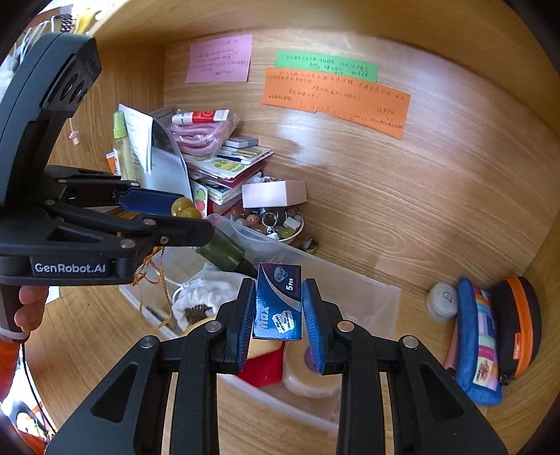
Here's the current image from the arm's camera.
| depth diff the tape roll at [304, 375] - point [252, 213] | -16.9 centimeters. |
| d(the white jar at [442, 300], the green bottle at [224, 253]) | 32.9 centimeters. |
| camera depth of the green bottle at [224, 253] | 25.2 centimeters. |
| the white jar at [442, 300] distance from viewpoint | 25.0 centimeters. |
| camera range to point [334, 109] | 24.7 centimeters. |
